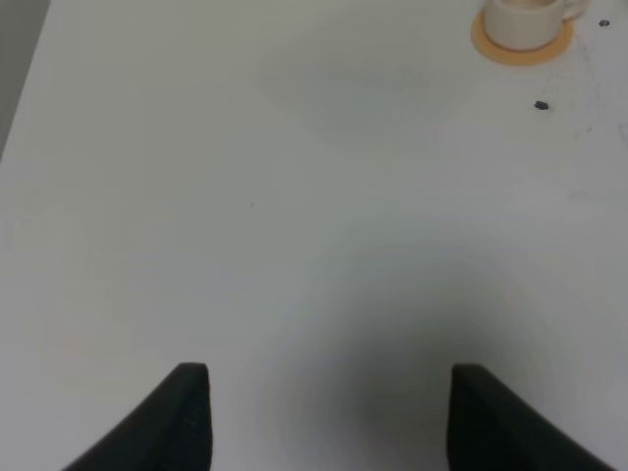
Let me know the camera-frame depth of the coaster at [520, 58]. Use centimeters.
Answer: 40.5 centimeters.
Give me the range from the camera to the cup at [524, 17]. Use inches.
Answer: 15.1 inches.
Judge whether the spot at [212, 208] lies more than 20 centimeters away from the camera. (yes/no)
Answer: Yes.
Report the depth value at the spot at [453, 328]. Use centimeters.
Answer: 32.8 centimeters.
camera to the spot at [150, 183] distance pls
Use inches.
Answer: 16.4 inches.
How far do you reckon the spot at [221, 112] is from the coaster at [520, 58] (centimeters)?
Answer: 21.1 centimeters.
